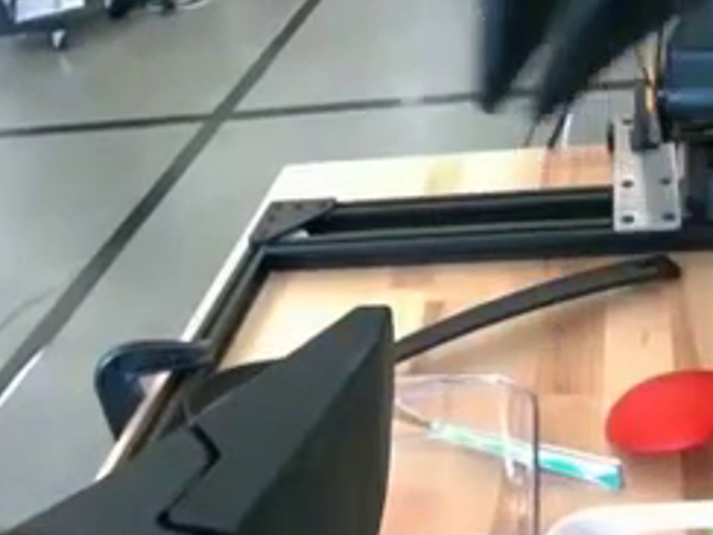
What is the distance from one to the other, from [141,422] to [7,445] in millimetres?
1570

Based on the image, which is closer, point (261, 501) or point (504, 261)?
point (261, 501)

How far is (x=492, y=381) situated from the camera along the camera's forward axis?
61.4 centimetres

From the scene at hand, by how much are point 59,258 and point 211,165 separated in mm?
524

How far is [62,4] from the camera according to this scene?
4.00 meters

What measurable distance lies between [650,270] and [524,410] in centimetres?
15.0

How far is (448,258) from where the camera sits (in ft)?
2.41

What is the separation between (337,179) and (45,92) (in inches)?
122.05

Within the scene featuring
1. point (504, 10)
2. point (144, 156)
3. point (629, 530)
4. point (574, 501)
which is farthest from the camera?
point (144, 156)

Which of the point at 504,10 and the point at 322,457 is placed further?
the point at 504,10

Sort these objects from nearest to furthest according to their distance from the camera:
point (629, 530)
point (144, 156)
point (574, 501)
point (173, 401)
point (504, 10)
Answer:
1. point (504, 10)
2. point (629, 530)
3. point (574, 501)
4. point (173, 401)
5. point (144, 156)

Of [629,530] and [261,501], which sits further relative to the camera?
[629,530]

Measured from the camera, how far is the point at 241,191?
9.017 feet

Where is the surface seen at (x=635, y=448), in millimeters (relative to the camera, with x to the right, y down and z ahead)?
(156, 101, 522)

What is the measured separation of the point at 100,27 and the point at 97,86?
0.68 m

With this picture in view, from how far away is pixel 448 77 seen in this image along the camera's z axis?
3109 millimetres

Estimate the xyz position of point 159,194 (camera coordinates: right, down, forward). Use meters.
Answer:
(-0.564, -0.219, 2.849)

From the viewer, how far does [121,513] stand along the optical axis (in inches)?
2.57

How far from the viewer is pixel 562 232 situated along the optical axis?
707mm

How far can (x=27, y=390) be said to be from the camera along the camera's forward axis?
2.21 m

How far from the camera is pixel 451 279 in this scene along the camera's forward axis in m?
0.72

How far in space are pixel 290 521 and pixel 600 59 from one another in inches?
10.80

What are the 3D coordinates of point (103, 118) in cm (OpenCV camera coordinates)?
(-86.2, -52.2, 337.6)
